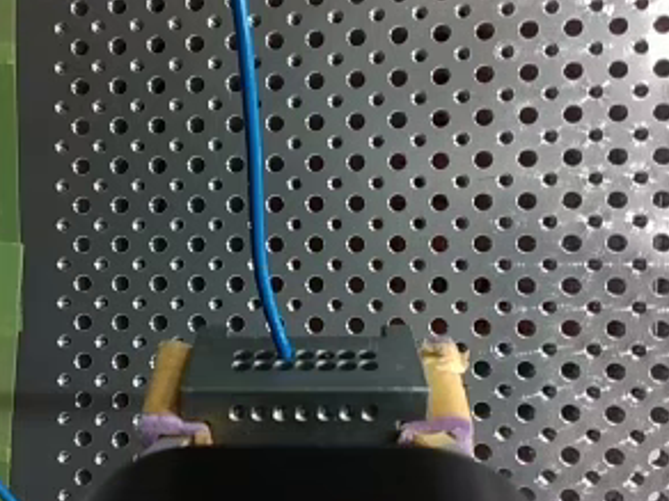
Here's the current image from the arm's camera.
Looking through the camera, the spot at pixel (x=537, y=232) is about 32.7cm away.
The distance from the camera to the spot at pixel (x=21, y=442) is 34.1cm.
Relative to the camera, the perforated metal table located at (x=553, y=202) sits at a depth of 32.6cm.
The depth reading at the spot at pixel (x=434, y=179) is 33.0cm.
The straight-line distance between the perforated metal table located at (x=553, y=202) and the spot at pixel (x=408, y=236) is 6.8cm.
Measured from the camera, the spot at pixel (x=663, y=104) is 32.3cm away.
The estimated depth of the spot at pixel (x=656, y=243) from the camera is 32.3cm.
